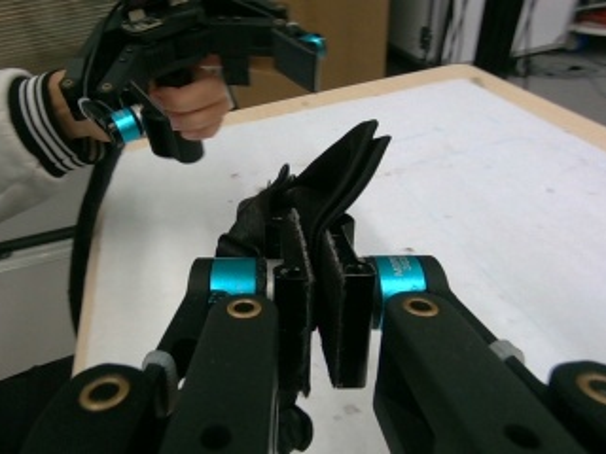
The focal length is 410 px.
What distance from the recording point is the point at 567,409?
55mm

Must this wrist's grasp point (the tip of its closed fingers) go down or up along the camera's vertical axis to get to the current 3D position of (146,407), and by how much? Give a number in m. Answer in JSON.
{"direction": "down", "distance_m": 0.017}

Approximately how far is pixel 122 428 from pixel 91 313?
0.30m

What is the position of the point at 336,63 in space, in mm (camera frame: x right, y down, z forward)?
(150, -766, 1943)

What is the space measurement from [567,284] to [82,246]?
41.0cm

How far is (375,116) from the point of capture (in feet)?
1.78

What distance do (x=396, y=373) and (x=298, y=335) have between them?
0.070ft

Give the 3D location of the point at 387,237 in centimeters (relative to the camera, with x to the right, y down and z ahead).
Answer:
(7.1, 0.9, 35.9)

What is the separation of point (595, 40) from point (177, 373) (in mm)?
3244

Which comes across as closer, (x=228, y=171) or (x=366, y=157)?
(x=366, y=157)

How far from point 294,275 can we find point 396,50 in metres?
2.51

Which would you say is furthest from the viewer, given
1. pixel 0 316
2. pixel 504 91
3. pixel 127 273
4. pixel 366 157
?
pixel 0 316

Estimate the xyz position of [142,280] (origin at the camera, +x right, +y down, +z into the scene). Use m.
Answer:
(-0.134, 0.045, 0.334)

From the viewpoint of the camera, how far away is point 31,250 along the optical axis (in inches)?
53.98

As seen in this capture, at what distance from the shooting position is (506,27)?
1.26 meters

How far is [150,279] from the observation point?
1.101 feet

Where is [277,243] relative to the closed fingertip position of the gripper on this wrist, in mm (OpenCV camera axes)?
(-5, -2, 2)

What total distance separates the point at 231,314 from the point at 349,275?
0.087 feet

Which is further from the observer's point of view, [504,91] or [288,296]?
[504,91]

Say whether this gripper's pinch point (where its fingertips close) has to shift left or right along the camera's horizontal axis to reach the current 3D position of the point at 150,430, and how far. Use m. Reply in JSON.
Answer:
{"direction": "left", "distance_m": 0.018}

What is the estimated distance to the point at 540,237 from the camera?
34.8 cm

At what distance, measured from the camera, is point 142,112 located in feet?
0.58

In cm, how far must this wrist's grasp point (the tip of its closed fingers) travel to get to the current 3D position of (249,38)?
17.3

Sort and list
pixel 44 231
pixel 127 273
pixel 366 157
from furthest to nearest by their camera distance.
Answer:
pixel 44 231 > pixel 127 273 > pixel 366 157

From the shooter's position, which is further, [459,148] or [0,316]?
[0,316]

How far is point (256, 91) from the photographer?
6.386 feet

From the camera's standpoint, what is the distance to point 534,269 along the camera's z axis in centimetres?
32.1
